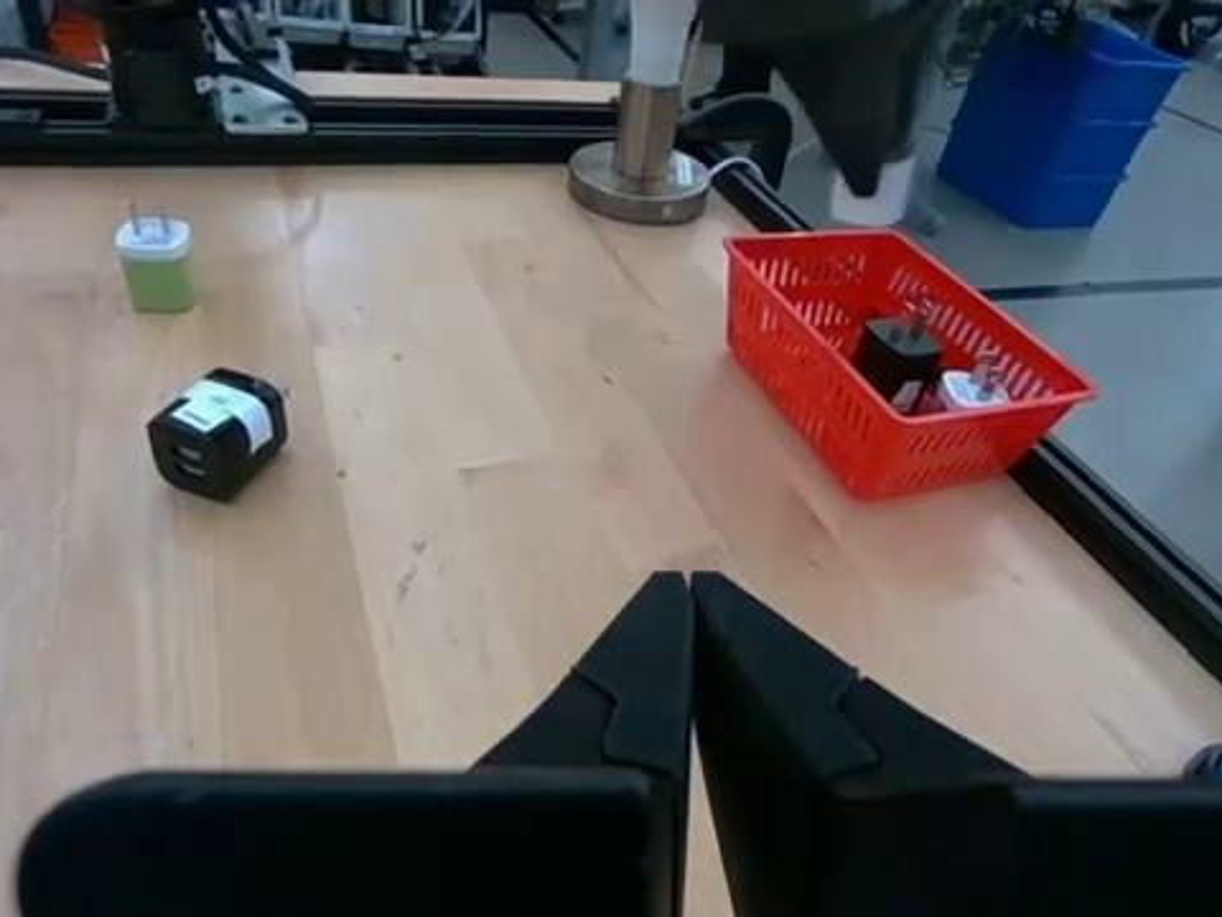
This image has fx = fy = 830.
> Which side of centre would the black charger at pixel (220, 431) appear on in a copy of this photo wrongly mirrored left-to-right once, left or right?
Right
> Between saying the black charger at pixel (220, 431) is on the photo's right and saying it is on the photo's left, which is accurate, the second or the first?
The second
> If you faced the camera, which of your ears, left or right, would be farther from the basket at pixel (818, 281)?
Right
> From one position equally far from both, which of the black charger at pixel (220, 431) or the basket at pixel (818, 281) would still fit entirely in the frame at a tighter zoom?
The black charger
